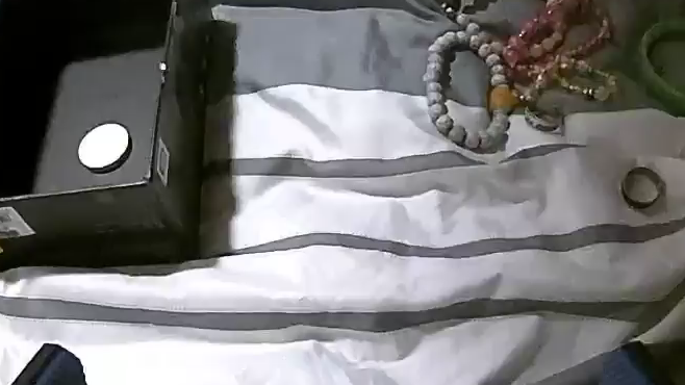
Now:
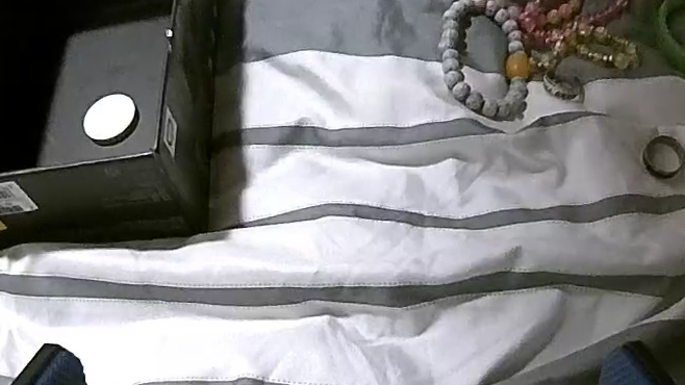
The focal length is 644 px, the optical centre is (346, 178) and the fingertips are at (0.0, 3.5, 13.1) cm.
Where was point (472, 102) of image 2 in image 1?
[455, 134]
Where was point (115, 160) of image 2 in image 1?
[108, 188]
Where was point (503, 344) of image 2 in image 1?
[484, 368]
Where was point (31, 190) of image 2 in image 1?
[28, 215]
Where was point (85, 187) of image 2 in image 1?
[80, 213]
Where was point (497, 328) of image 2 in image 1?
[477, 352]
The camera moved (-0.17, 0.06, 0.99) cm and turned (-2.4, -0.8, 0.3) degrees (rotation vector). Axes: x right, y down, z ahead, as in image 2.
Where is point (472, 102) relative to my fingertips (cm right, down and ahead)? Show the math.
Same point in image 1: (455, 134)
Lens distortion: small
With the camera's turn undone = (455, 134) rotated by (2.4, 0.8, -0.3) degrees = (464, 106)
Disparity in x = 464 - 472 = -8 px, too small to triangulate
Depth ~ 29.5 cm
Right of the camera = (x - centre x) * depth / focal length = (472 - 346) * 29.5 / 644 = 5.8 cm
Down from the camera = (y - centre y) * depth / focal length = (102 - 178) * 29.5 / 644 = -3.5 cm
Offset = (right, down, depth) - fingertips = (5.8, -3.5, 29.5) - (0.0, 3.5, 13.1) = (5.8, -7.0, 16.4) cm
Would closing now pinch that exact spot? no
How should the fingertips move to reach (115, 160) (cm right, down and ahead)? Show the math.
Same point in image 1: (108, 188)
Lens distortion: small
With the camera's turn undone = (108, 188) rotated by (2.4, 0.8, -0.3) degrees = (118, 162)
Disparity in x = 118 - 115 = 3 px, too small to triangulate
Depth ~ 23.5 cm
Right of the camera ~ -8.9 cm
Down from the camera ~ -0.7 cm
Offset = (right, down, depth) - fingertips = (-8.9, -0.7, 23.5) - (0.0, 3.5, 13.1) = (-8.9, -4.2, 10.4) cm
Would closing now pinch that exact spot? no
